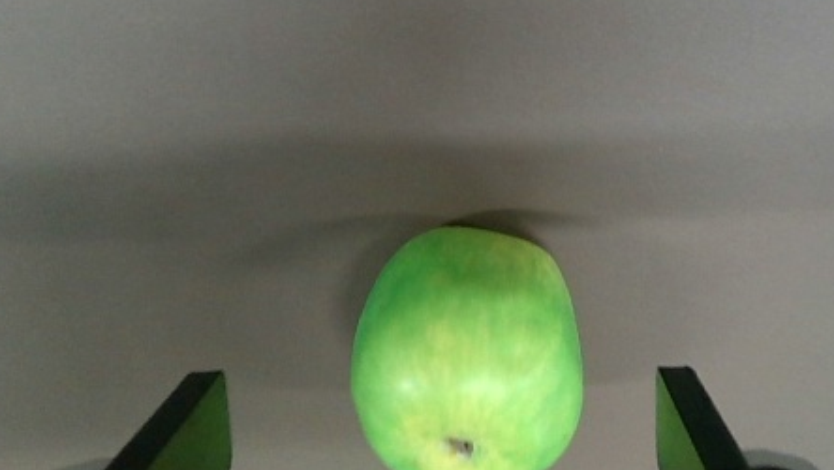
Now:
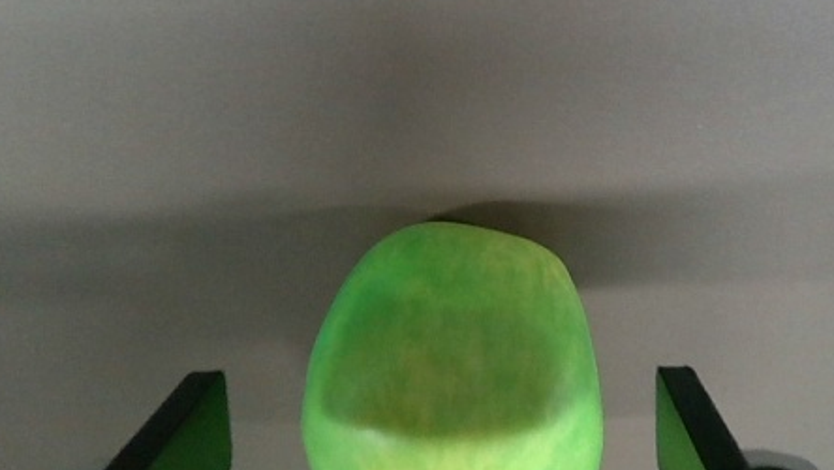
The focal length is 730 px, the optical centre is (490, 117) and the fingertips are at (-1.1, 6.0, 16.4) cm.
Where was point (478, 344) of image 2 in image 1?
[486, 321]
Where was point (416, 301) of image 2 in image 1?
[438, 289]
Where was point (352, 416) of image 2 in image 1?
[392, 374]
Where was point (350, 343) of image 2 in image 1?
[389, 319]
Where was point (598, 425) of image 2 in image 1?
[579, 384]
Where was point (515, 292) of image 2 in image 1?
[514, 282]
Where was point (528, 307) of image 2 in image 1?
[524, 293]
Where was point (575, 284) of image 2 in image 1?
[563, 272]
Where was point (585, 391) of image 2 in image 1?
[568, 357]
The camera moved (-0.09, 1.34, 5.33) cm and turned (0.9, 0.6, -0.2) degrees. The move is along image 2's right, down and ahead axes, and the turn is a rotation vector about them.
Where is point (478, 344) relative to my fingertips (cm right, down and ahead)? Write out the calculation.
Match in image 1: (486, 321)
Lens distortion: small
With the camera's turn undone = (486, 321) rotated by (-0.9, -0.6, 0.2) degrees = (478, 333)
Disparity in y = 333 - 344 = -11 px
Pixels from centre = 333 - 117 = 216 px
Depth = (focal length * move down - pixels from centre * move ahead) / disparity = (730 * 1.34 - 216 * 5.33) / (-11) = (978.2 - 1151.28) / (-11) = -173.08 / (-11) = 15.7 cm
Right of the camera = (x - centre x) * depth / focal length = (478 - 490) * 15.7 / 730 = -0.3 cm
Down from the camera = (y - centre y) * depth / focal length = (344 - 117) * 15.7 / 730 = 4.9 cm
Offset = (right, down, depth) - fingertips = (-0.3, 4.9, 15.7) - (-1.1, 6.0, 16.4) = (0.8, -1.1, -0.7) cm
Between the fingers? maybe
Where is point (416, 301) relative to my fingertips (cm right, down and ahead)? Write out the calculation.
Match in image 1: (438, 289)
Lens distortion: small, but the point shifts too little to triangulate reliably
Estimated depth ~ 17.3 cm
Right of the camera = (x - centre x) * depth / focal length = (416 - 490) * 17.3 / 730 = -1.8 cm
Down from the camera = (y - centre y) * depth / focal length = (301 - 117) * 17.3 / 730 = 4.4 cm
Offset = (right, down, depth) - fingertips = (-1.8, 4.4, 17.3) - (-1.1, 6.0, 16.4) = (-0.7, -1.6, 0.9) cm
Between the fingers? maybe
